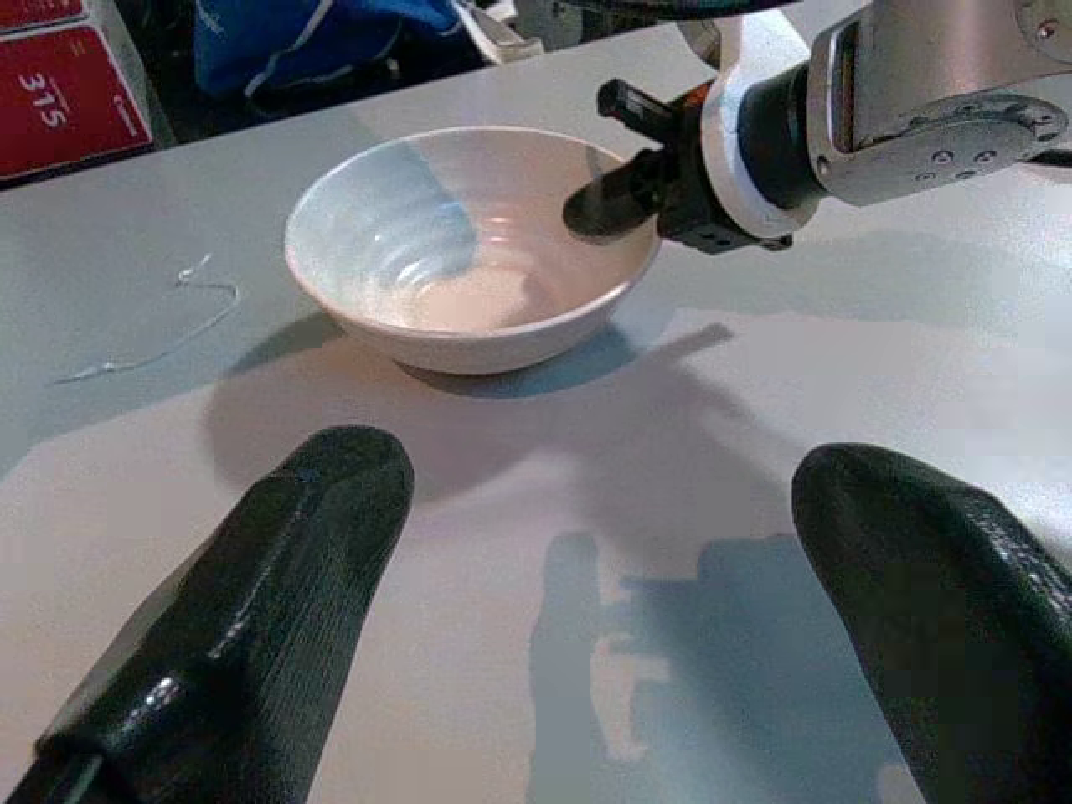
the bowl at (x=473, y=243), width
15.3 centimeters, roughly.
